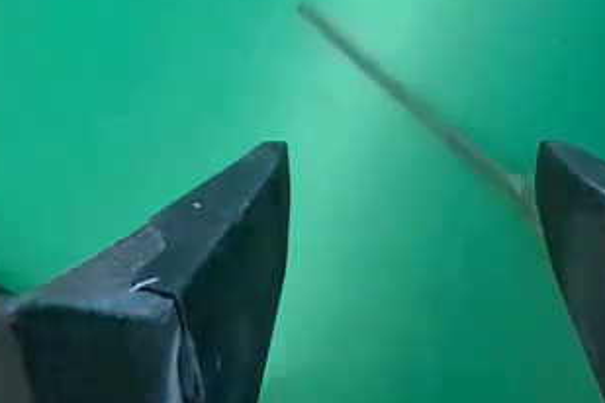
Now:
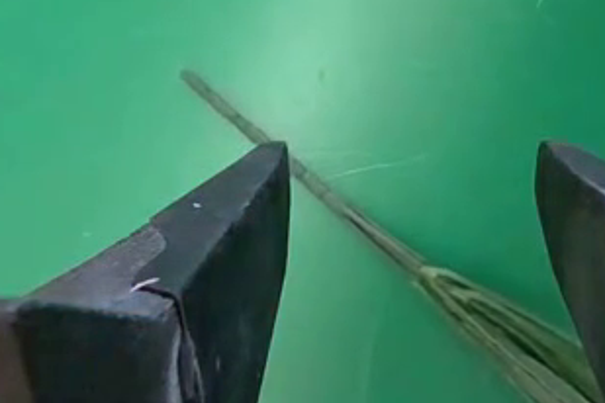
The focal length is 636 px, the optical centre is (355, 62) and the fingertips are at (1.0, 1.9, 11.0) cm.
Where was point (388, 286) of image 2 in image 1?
[479, 191]
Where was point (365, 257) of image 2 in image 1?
[459, 166]
